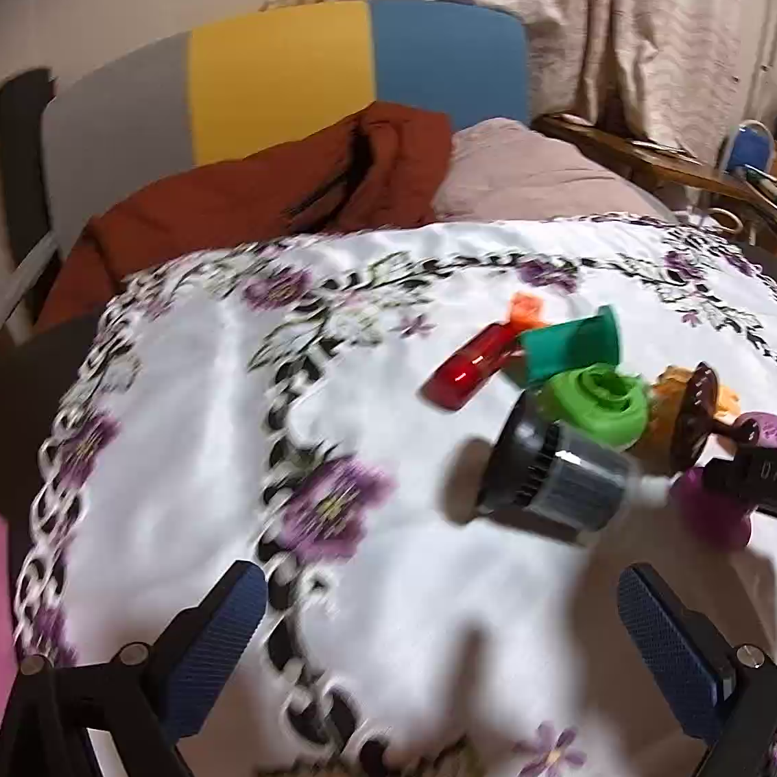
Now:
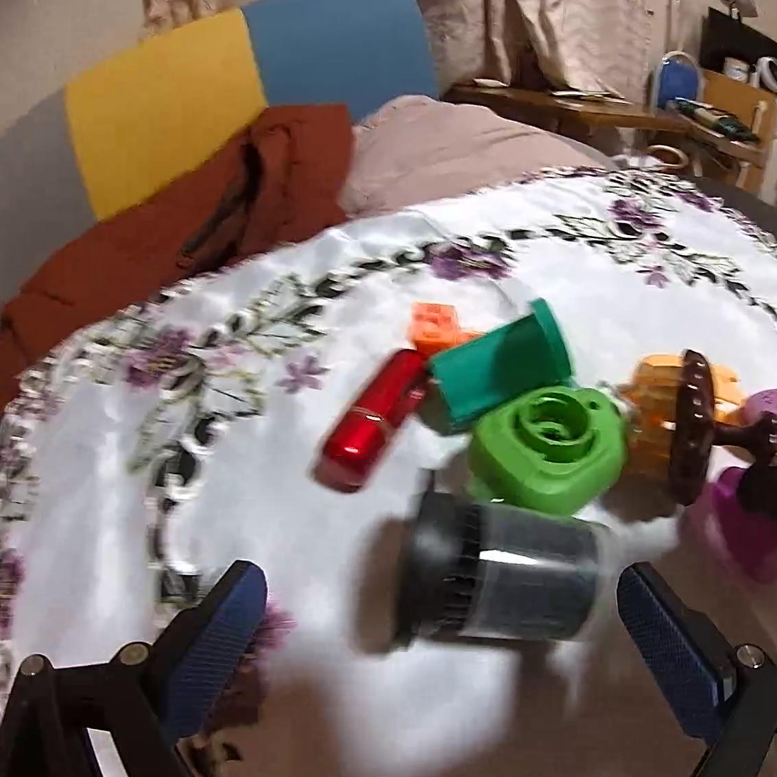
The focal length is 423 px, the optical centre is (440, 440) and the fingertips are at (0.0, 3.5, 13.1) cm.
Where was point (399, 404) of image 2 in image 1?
[493, 360]
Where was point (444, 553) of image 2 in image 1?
[533, 446]
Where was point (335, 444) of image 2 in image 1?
[446, 373]
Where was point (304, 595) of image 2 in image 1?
[406, 473]
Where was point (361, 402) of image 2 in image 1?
[465, 350]
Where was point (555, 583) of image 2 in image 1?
[597, 486]
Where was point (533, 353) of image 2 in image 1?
[595, 342]
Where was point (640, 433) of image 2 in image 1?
[657, 411]
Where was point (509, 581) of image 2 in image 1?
[568, 478]
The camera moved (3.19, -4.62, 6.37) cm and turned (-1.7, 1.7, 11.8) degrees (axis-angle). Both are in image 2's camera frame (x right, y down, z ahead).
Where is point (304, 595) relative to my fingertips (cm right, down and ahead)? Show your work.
In image 1: (406, 473)
Lens distortion: too large to triangulate
Estimated depth ≈ 15.1 cm
Right of the camera ≈ -5.3 cm
Down from the camera ≈ 6.0 cm
From the fingertips = (right, down, depth) − fingertips = (-5.3, 6.0, 15.1) − (0.0, 3.5, 13.1) = (-5.3, 2.5, 2.0) cm
Is that point where the fingertips would close? no
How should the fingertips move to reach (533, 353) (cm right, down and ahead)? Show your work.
In image 1: (595, 342)
Lens distortion: too large to triangulate
Estimated depth ≈ 16.9 cm
Right of the camera ≈ 3.8 cm
Down from the camera ≈ -3.6 cm
From the fingertips = (right, down, depth) − fingertips = (3.8, -3.6, 16.9) − (0.0, 3.5, 13.1) = (3.8, -7.1, 3.8) cm
Is that point where the fingertips would close? no
